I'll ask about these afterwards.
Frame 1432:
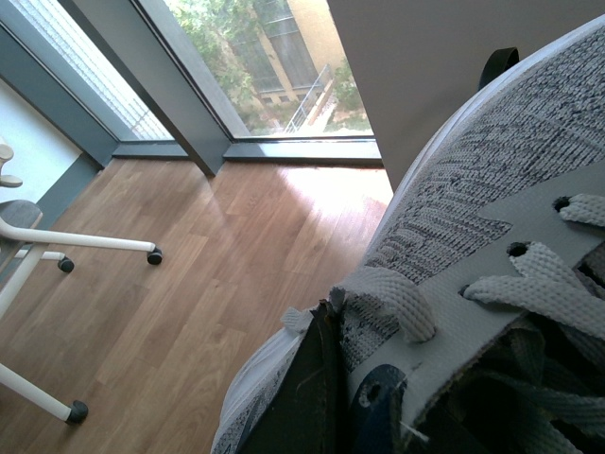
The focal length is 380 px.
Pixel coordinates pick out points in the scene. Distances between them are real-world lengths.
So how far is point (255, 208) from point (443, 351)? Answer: 123.4 centimeters
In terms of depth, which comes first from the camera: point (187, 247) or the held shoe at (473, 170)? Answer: It's the held shoe at (473, 170).
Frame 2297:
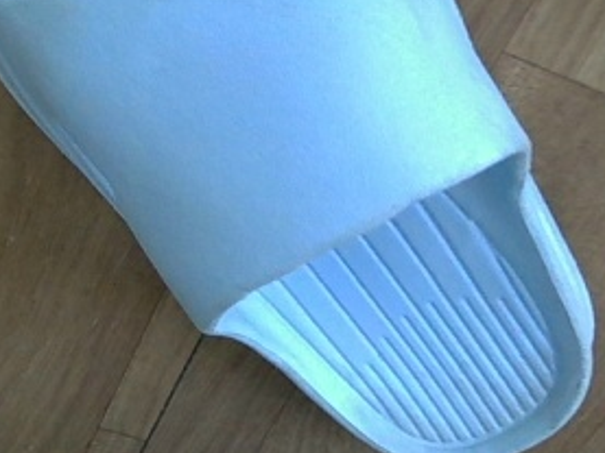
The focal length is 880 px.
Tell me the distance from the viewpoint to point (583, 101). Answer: Depth: 24.4 centimeters.
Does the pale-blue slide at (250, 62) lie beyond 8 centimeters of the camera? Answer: yes
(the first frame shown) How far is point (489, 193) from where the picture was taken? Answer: Point (489, 193) sits about 9.1 centimeters away.
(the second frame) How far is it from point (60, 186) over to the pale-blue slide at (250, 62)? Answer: It comes to 9.3 centimeters.
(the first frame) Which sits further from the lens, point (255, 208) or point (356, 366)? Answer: Point (255, 208) is further away.
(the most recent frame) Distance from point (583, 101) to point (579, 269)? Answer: About 5.4 centimeters.
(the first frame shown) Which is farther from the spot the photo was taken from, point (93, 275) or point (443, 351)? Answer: I think point (93, 275).
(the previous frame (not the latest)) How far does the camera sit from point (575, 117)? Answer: Point (575, 117) sits about 9.3 centimeters away.
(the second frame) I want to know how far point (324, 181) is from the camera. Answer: 16.9 centimeters.
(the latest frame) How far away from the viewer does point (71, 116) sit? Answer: The depth is 18.2 centimeters.
